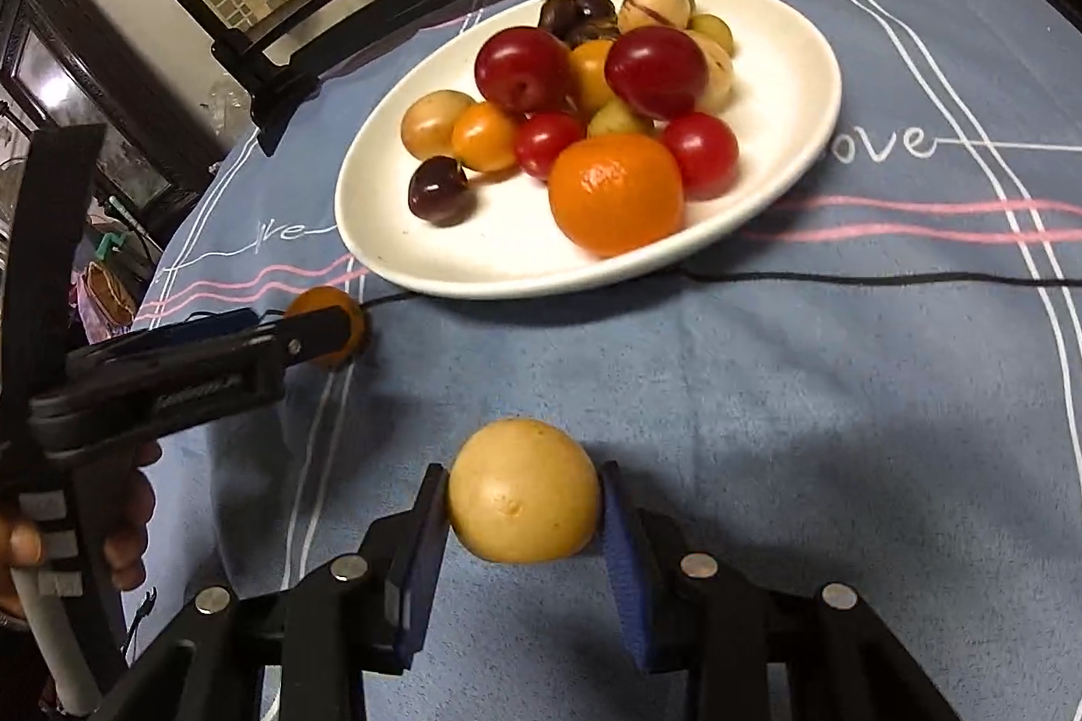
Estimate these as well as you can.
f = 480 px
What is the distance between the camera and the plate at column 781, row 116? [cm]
16.3 centimetres

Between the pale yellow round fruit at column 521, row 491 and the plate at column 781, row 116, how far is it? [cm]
18.0 centimetres

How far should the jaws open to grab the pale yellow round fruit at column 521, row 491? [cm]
3.6 centimetres

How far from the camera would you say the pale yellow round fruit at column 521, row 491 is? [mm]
102 millimetres

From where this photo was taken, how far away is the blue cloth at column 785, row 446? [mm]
121 millimetres

